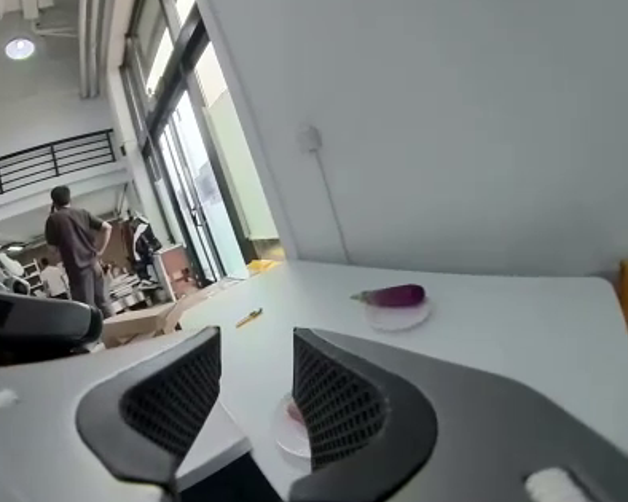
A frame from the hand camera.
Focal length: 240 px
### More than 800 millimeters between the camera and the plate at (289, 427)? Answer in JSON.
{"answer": false}

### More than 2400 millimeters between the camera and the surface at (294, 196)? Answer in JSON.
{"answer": false}

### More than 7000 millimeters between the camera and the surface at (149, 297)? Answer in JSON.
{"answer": false}

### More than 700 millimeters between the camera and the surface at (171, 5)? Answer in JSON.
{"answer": true}

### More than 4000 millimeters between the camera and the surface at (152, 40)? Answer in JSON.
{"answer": false}

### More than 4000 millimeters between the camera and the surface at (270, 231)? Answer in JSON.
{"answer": false}

